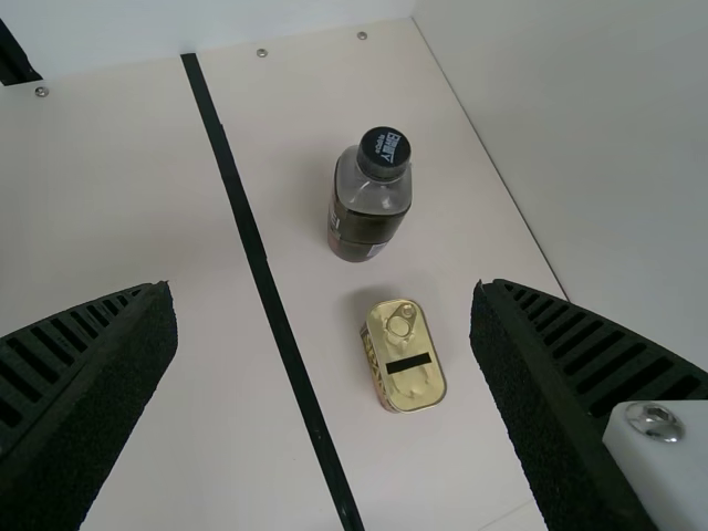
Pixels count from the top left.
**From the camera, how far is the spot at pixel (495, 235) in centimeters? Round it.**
approx. 51 centimeters

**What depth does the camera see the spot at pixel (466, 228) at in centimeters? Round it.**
approx. 51 centimeters

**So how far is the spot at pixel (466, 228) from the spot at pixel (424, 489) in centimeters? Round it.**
approx. 28 centimeters

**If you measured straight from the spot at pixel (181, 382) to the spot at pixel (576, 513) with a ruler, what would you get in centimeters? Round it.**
approx. 40 centimeters

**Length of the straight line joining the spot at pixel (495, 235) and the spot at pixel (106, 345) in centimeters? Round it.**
approx. 48 centimeters

